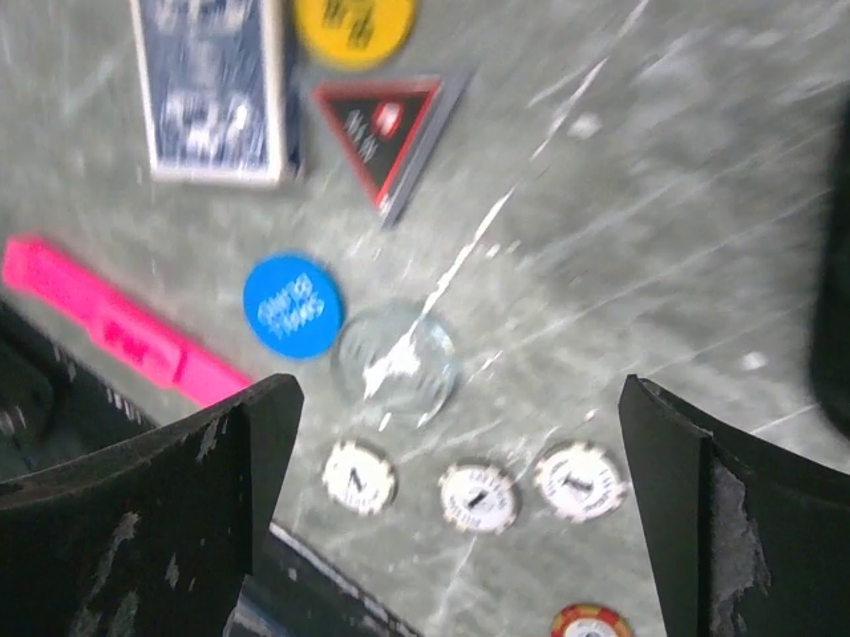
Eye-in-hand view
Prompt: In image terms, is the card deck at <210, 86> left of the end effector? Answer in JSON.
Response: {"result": true}

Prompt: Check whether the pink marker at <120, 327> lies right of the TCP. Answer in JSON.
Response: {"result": false}

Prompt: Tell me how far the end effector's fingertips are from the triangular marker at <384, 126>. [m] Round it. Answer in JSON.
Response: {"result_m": 0.13}

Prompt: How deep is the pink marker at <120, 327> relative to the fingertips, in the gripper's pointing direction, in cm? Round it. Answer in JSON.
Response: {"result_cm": 10}

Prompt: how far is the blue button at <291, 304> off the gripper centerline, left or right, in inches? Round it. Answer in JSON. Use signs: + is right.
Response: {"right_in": -3}

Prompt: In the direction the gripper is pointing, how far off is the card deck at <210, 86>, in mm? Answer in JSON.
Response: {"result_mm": 136}

